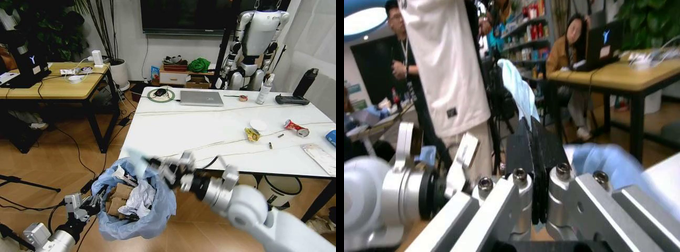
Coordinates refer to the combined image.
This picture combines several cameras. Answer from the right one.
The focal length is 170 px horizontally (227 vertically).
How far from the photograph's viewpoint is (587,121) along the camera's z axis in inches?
77.71

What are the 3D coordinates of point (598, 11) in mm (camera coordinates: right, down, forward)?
(1467, -1472, 2851)

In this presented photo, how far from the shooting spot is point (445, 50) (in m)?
0.747

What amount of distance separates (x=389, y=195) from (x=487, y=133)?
64.3 cm

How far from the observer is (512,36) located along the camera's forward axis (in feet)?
12.543

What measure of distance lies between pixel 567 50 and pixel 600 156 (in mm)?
1996

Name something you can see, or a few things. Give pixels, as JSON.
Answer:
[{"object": "pale blue face mask", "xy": [514, 86]}]

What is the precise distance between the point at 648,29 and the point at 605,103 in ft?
2.450

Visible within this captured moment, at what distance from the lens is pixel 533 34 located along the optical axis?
269.3cm

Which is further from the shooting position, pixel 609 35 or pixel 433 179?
pixel 609 35

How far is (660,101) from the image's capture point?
227.6cm

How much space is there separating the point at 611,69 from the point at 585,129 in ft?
2.395

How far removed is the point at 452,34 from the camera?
29.13 inches

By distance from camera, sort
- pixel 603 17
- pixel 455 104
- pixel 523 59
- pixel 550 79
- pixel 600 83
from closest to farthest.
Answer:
pixel 455 104, pixel 600 83, pixel 550 79, pixel 603 17, pixel 523 59

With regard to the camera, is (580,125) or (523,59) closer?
(580,125)

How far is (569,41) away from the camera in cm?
194.8

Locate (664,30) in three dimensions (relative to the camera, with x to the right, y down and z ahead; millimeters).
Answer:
(1674, -798, 1852)

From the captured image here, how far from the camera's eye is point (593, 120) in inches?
84.22
